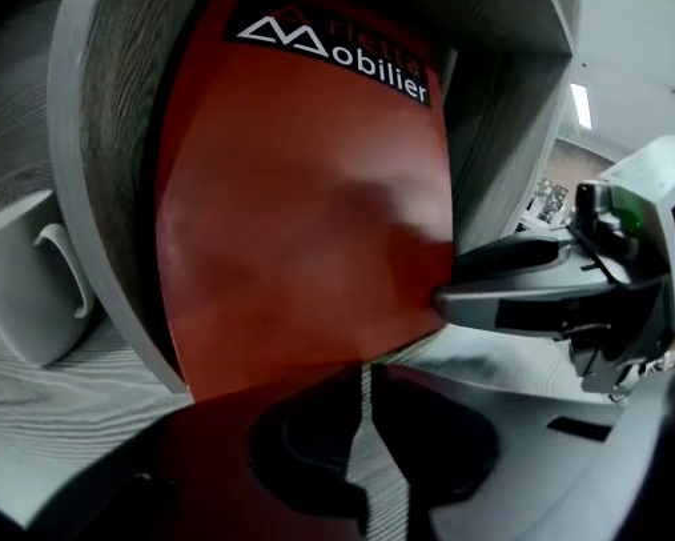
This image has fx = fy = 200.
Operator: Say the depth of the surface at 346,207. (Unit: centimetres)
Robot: I'd estimate 10 cm.
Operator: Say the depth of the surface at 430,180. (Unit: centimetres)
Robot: I'd estimate 12 cm.
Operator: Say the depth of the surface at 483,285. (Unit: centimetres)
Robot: I'd estimate 9 cm.
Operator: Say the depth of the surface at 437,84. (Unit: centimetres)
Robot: I'd estimate 12 cm.
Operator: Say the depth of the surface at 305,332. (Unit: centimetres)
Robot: I'd estimate 10 cm.
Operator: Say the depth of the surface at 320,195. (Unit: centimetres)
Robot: I'd estimate 9 cm.
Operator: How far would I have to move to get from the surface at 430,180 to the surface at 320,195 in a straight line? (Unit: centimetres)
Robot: Close to 8 cm.
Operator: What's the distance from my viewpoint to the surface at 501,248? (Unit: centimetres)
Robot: The camera is 12 cm from the surface at 501,248.
